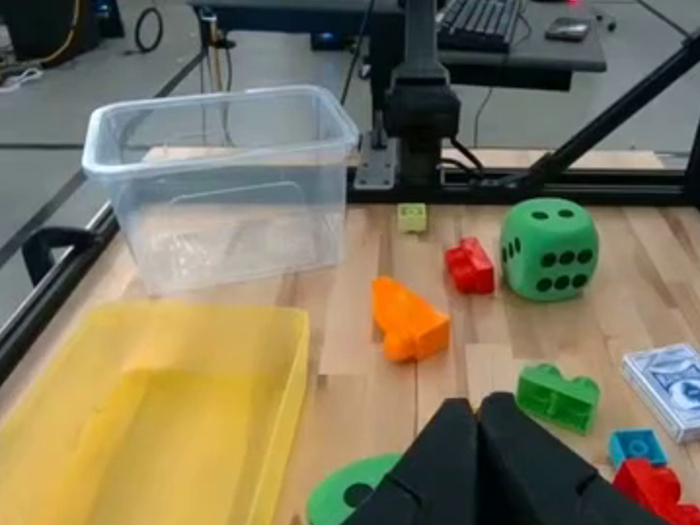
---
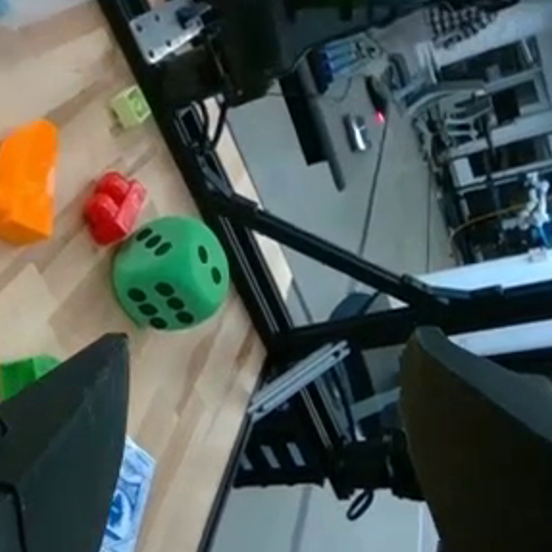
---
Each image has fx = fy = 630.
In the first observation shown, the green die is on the right.
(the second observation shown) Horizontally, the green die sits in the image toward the left.
